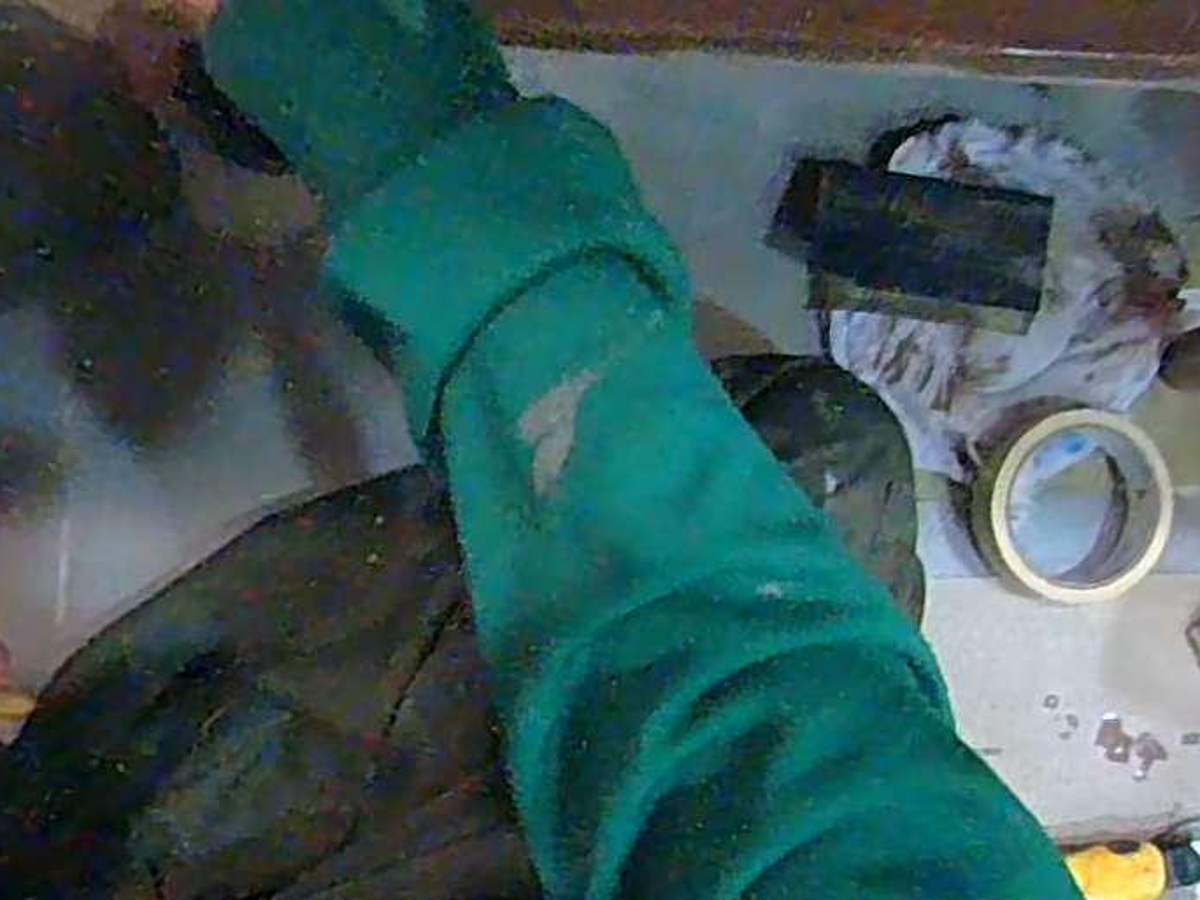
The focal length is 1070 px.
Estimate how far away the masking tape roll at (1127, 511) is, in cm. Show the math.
Opposite edges: (969, 503), (1175, 503)
Real span ~ 10.3 cm
Apparent span = 1175 - 969 = 206 px
Depth = focal length * real span / apparent span = 1070 * 10.3 / 206 = 53.5 cm
